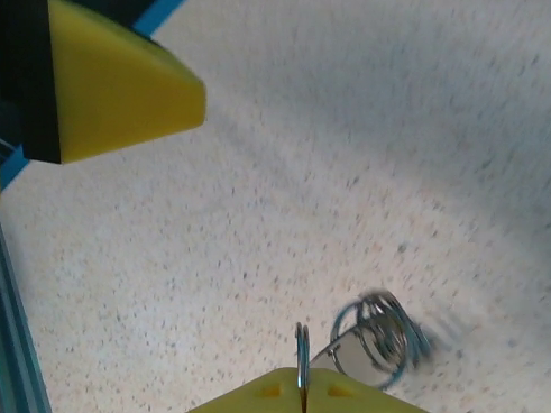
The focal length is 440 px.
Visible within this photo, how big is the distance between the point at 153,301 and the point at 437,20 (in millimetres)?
316

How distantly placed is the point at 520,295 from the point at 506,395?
52 mm

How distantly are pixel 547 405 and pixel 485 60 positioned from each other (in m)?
0.227

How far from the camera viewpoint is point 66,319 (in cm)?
39.3

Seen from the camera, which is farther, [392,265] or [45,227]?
[45,227]

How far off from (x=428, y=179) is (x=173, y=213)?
218 millimetres

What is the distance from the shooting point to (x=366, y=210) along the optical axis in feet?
0.970

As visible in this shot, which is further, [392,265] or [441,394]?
[392,265]

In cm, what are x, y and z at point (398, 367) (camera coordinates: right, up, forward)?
(6.9, -9.0, 23.7)

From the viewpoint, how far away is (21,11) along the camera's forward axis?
5.92 inches

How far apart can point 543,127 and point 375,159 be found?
0.107 meters

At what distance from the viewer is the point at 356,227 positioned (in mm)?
293

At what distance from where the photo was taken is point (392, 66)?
0.346m

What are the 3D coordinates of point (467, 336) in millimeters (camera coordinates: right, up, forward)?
(103, -70, 227)

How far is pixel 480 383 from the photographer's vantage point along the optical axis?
213 mm

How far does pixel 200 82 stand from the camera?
0.153 m

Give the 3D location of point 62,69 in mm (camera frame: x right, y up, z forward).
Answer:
(-73, 47, 156)

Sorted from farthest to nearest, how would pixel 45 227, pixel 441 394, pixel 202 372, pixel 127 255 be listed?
1. pixel 45 227
2. pixel 127 255
3. pixel 202 372
4. pixel 441 394

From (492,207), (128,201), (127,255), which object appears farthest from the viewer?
(128,201)

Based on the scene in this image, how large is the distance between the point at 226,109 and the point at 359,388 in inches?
14.71

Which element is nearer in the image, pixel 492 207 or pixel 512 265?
pixel 512 265

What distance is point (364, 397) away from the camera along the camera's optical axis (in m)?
0.074

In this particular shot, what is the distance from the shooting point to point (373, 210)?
29.3 centimetres
